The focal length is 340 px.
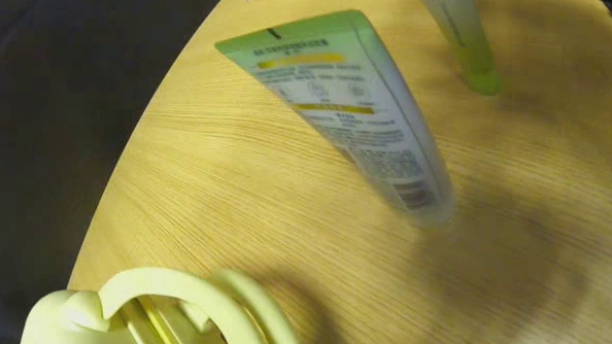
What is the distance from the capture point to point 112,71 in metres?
0.51

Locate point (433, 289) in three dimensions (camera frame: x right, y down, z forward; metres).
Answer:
(0.075, 0.069, 0.165)

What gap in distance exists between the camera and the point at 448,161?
195 mm

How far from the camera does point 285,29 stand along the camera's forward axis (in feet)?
0.30

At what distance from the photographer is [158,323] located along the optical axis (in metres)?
0.15

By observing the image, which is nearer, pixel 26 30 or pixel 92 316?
pixel 92 316

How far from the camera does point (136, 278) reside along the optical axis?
0.474ft

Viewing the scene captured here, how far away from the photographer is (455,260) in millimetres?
166

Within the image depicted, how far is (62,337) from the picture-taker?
11.5cm

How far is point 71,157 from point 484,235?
2.008 ft

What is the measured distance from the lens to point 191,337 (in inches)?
5.79

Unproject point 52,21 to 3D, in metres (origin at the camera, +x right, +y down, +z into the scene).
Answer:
(-0.372, -0.315, 0.368)

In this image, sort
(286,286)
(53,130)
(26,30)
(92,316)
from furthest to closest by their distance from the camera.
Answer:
(53,130) → (26,30) → (286,286) → (92,316)

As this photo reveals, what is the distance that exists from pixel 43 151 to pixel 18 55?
8.34 inches

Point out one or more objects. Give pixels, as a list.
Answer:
- wooden table (551, 274)
- slimmer tube (448, 16)
- wide green-topped tube (355, 109)

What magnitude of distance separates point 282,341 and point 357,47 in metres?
0.13

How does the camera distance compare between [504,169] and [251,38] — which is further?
[504,169]

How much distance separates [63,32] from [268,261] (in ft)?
1.73
